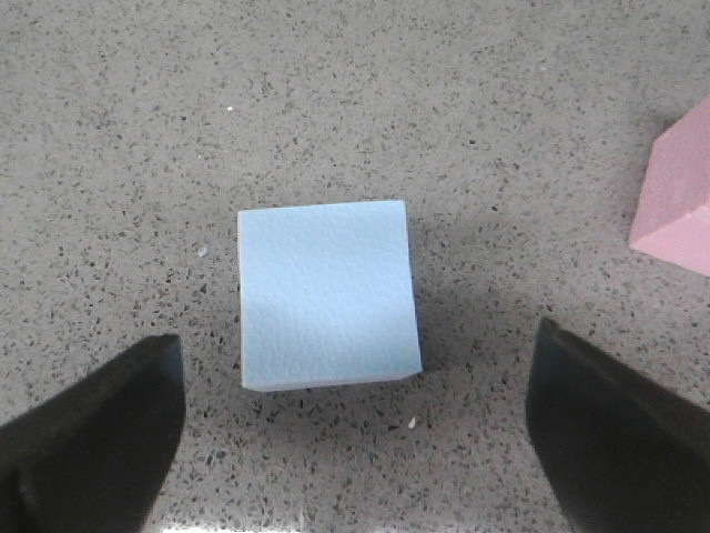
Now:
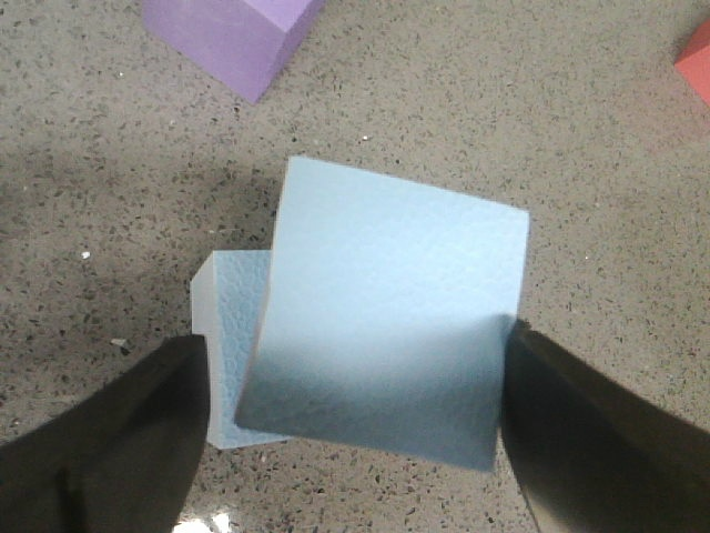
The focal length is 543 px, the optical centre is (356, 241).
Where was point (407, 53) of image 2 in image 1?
out of view
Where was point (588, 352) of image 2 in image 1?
out of view
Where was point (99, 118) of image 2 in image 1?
out of view
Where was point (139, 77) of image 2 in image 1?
out of view
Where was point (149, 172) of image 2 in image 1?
out of view
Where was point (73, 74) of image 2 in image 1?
out of view
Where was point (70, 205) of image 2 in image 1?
out of view
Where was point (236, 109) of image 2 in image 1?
out of view
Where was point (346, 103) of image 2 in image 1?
out of view
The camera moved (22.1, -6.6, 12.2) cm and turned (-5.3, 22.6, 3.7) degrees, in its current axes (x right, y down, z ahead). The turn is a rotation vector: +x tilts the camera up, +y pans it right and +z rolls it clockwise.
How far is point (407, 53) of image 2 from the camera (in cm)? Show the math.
In image 1: out of view, so can't triangulate
Depth by eye ≈ 29.8 cm
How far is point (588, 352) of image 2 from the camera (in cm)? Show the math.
In image 1: out of view, so can't triangulate
Depth by eye ≈ 30.0 cm
